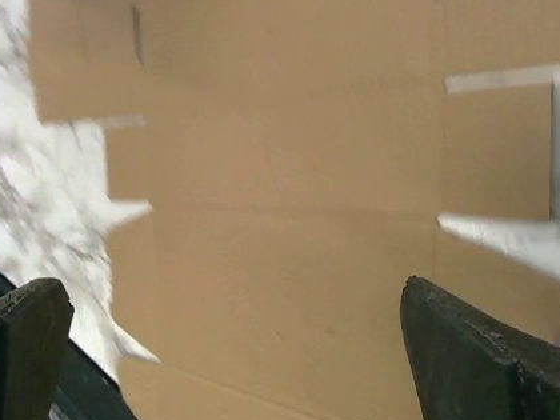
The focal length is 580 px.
**what is distance between the surface at <110, 415> and the surface at <295, 139>
Use cm. Round it.**
24 cm

**Distance of the surface at <199, 54> relative to the surface at <515, 4>? Use cm. Round it.**
15 cm

**In terms of distance from the camera, does the surface at <475, 115> exceed the surface at <307, 279>? Answer yes or no.**
no

**How far from the camera would you say the surface at <515, 4> is? Use cm. Round it.**
19 cm

